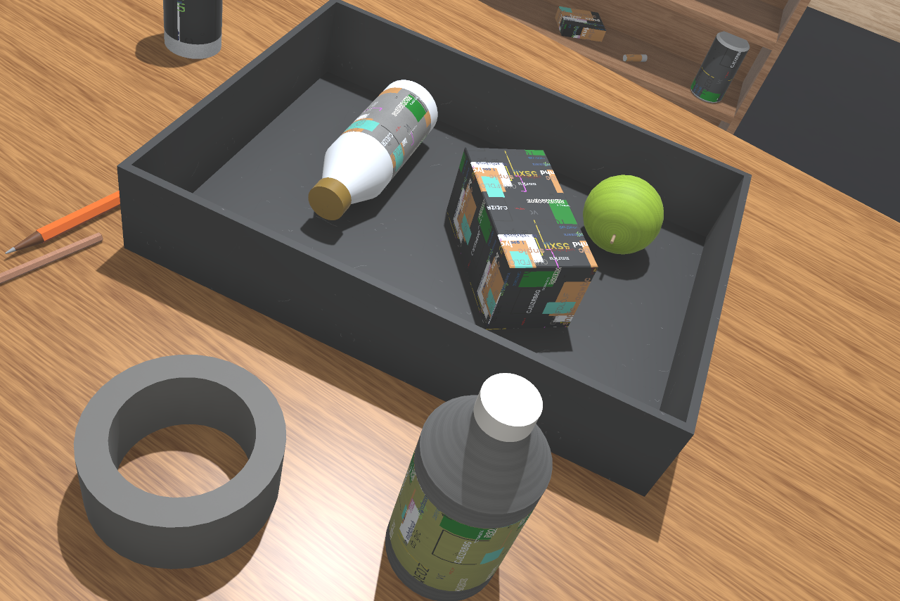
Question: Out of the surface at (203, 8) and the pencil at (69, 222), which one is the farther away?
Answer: the surface at (203, 8)

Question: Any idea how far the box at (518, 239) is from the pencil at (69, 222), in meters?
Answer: 0.317 meters

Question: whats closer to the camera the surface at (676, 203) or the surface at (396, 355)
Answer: the surface at (396, 355)

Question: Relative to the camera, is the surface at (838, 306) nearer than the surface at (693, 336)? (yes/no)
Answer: no

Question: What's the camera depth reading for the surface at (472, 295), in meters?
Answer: 0.626 meters

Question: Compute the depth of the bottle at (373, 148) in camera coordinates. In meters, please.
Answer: 0.636 meters

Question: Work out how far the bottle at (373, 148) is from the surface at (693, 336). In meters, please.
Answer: 0.279 meters

